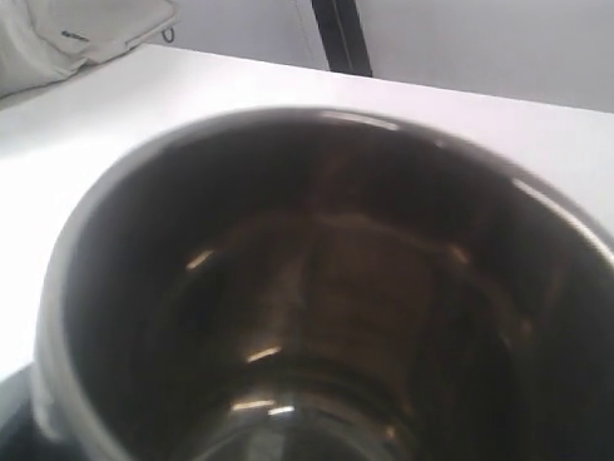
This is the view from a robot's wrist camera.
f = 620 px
Does point (92, 73) fall at a range of less than 90 in from the camera?

Yes.

What's the depth of point (35, 79) in this frame? Report lengths in inches. A rough figure will do.

37

Judging by depth only, is point (33, 8) nearer to the viewer than point (496, 153)?

No.

What's the camera depth reading for point (223, 45)? Report lengths in inches. A rough figure will do.

56

